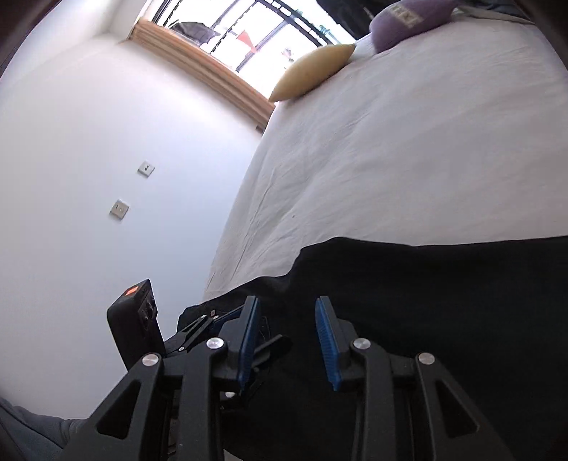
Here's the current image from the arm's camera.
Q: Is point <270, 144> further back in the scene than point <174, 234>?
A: No
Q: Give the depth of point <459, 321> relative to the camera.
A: Around 0.114 meters.
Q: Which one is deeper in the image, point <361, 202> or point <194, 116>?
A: Looks like point <194, 116>.
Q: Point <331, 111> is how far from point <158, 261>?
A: Estimated: 1.161 meters.
